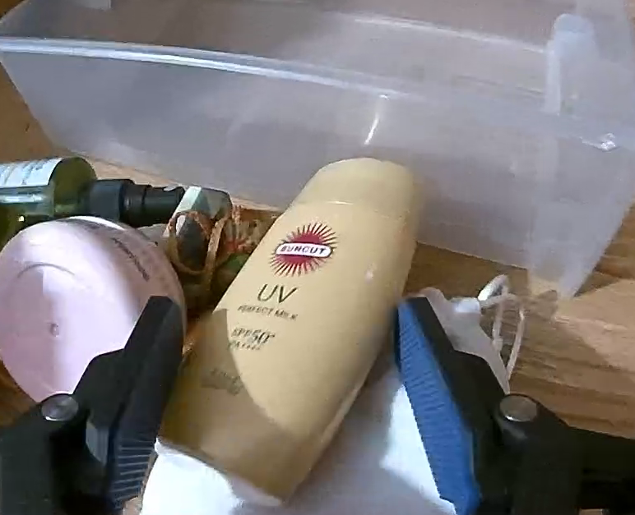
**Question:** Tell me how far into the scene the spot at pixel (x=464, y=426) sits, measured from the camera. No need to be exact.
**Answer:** Approximately 8 centimeters.

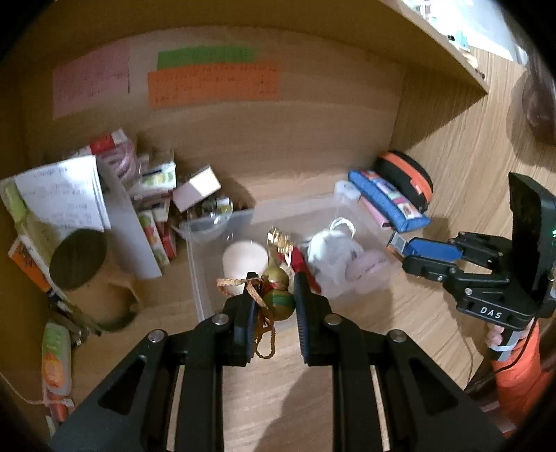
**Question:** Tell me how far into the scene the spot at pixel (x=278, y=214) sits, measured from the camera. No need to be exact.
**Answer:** Approximately 32 centimeters.

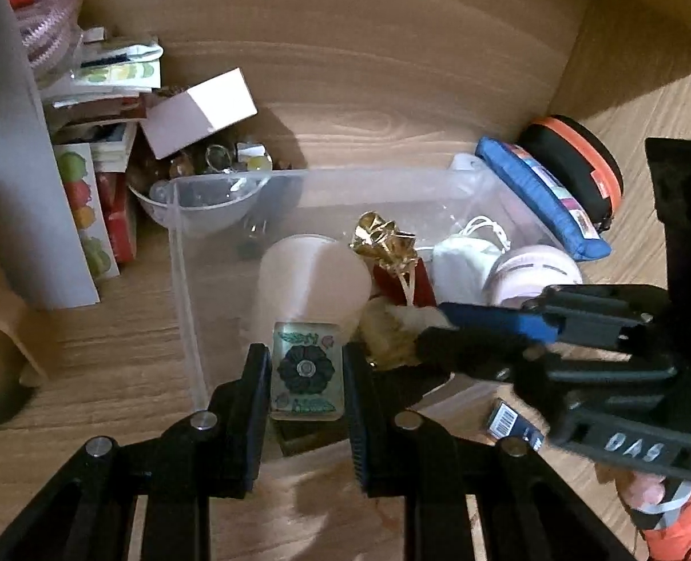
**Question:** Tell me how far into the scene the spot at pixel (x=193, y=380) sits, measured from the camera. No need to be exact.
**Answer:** Approximately 11 centimeters.

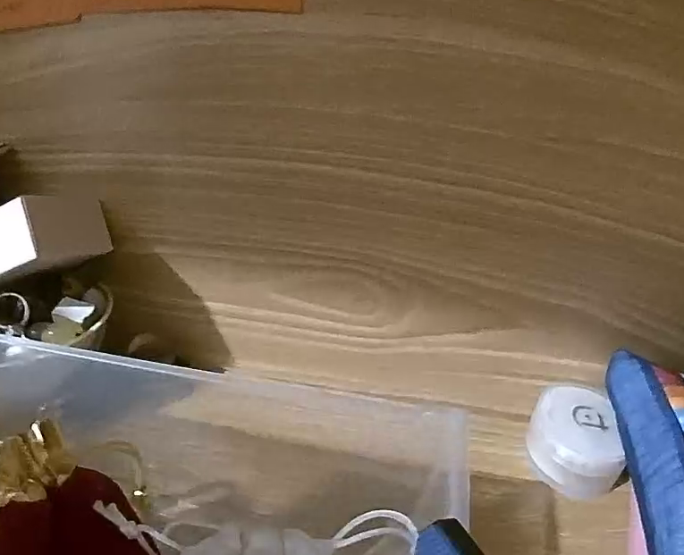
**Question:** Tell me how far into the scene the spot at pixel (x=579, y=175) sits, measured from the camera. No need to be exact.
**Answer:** Approximately 26 centimeters.

